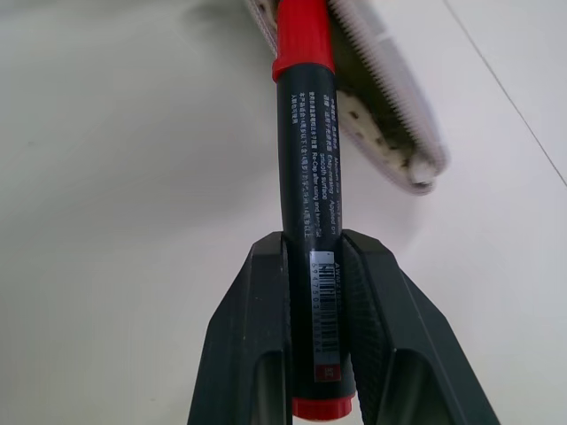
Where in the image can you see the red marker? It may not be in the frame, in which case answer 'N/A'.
[306, 158]
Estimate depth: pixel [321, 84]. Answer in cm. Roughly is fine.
9 cm
